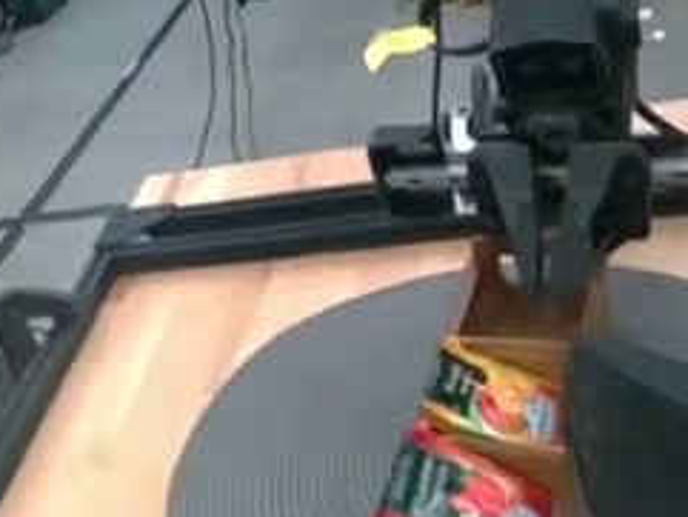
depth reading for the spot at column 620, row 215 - 451 millimetres
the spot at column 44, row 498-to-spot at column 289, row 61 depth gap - 3075 millimetres
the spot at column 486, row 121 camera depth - 480 millimetres
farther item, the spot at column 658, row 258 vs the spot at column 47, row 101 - the spot at column 47, row 101
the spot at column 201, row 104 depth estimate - 3474 millimetres
